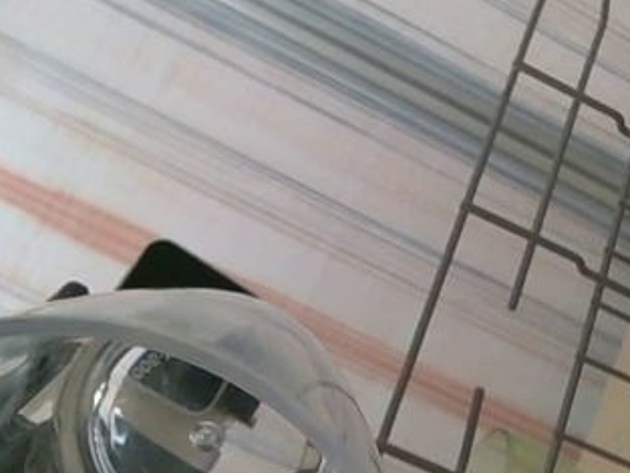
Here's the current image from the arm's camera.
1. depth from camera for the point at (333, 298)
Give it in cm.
Looks like 73.7 centimeters.
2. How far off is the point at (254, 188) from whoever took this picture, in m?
About 0.747 meters.
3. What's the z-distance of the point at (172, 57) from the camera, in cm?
I'd estimate 76.0 centimeters.
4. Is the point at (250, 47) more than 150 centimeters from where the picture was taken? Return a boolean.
False
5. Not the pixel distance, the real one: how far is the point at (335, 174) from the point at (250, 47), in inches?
My estimate is 5.7 inches.
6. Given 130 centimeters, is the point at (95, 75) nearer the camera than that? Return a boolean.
True
